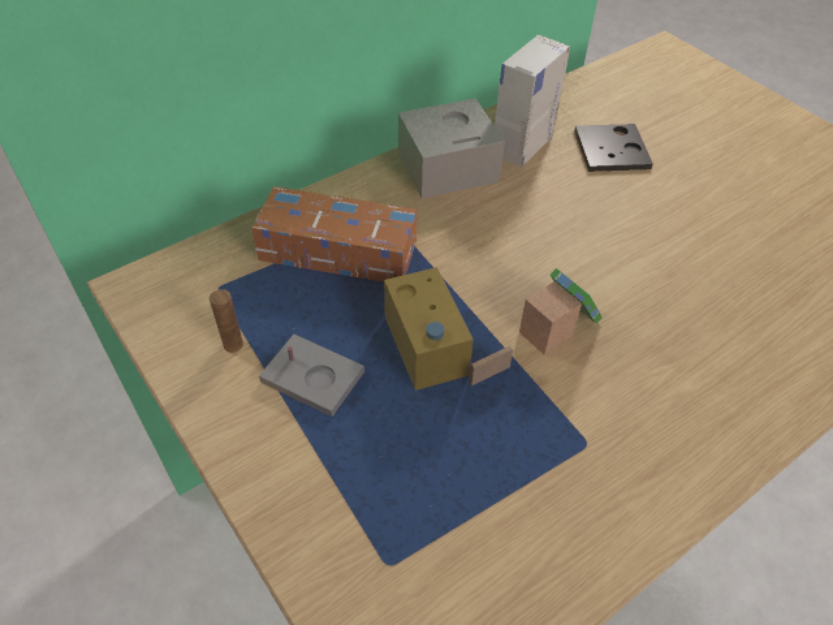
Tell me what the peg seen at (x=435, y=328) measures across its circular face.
1.9 cm
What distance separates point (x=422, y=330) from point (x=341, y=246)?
17.4 cm
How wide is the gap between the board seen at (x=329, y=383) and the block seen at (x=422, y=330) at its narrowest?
4.7 cm
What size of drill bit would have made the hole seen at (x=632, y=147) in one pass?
2.6 cm
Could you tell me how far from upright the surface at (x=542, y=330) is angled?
0°
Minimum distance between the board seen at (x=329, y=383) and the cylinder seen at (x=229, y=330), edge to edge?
4.8 cm
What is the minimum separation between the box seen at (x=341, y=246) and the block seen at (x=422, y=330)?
4.3 cm
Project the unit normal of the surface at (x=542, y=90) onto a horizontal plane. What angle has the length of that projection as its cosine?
0°
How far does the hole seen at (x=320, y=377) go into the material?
0.5 cm
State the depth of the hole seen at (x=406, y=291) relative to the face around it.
0.4 cm
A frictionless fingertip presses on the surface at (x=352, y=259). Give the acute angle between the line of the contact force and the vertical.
90°
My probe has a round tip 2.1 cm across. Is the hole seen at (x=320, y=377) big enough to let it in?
Yes
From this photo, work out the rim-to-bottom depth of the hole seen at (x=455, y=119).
0.6 cm
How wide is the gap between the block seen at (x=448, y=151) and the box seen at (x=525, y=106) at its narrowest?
1.3 cm
